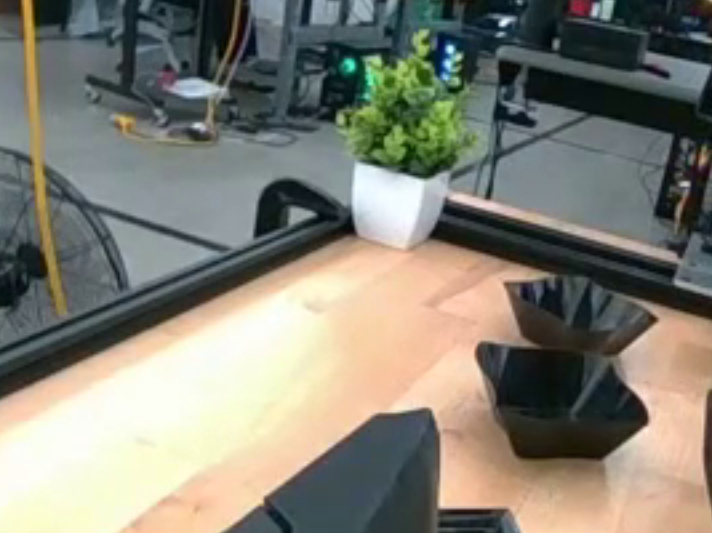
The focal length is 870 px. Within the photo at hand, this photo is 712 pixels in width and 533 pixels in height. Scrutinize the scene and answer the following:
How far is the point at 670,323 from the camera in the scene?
0.69 meters

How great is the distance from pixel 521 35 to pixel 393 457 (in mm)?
1224

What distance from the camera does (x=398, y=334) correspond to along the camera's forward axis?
60.5 cm

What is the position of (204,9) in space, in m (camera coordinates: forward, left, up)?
(4.586, 0.753, 1.318)

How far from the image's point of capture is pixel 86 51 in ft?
17.57

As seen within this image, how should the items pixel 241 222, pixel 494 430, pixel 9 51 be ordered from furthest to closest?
pixel 9 51 → pixel 241 222 → pixel 494 430

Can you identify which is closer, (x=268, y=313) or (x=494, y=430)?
(x=494, y=430)

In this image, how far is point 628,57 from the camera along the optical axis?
1.19 meters

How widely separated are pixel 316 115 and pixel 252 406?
16.357 feet

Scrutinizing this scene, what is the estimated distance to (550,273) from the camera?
777 mm

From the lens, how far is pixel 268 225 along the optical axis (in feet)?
2.63

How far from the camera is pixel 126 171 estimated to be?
3841 mm

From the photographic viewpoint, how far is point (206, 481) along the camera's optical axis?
419 millimetres

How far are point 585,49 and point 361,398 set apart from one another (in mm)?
856

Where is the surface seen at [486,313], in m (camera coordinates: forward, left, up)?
(0.663, -0.103, -0.036)

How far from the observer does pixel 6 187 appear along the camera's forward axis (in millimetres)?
1861

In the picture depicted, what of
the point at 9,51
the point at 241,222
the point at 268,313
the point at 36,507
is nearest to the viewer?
the point at 36,507

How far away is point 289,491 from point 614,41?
1.22 meters

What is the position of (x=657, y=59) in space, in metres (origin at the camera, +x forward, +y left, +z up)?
(1.249, -0.455, 0.312)

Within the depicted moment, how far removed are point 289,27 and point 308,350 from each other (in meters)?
4.45

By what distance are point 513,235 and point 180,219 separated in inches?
105.88

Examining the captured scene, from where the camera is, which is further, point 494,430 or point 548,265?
point 548,265

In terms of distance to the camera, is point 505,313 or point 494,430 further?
point 505,313
